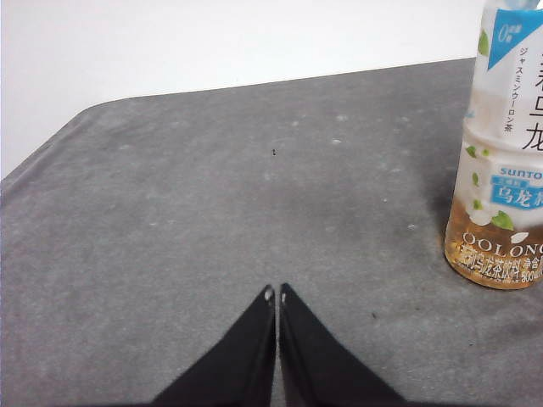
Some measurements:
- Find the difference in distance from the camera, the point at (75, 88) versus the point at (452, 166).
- It's 11.9 in farther away.
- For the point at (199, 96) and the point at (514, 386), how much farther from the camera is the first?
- 19.0 in behind.
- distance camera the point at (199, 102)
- Around 26.1 in.
